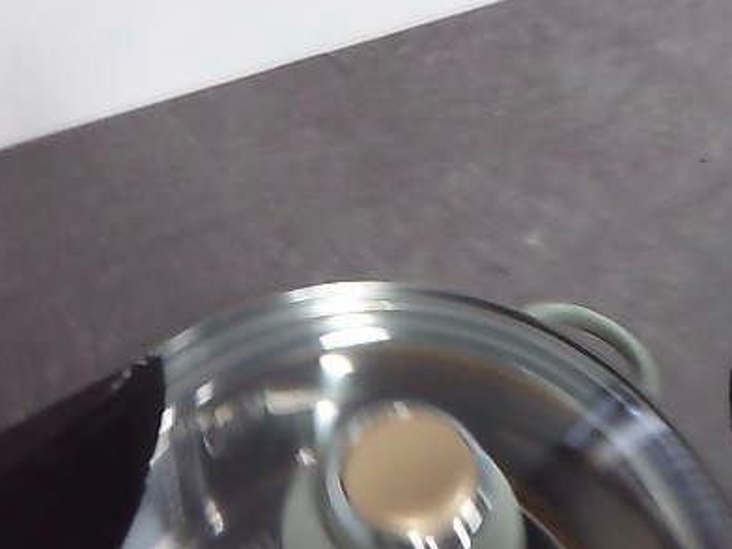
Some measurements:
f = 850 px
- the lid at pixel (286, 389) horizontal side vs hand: left
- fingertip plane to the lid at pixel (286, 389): 18.6 cm
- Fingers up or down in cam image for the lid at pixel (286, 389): down
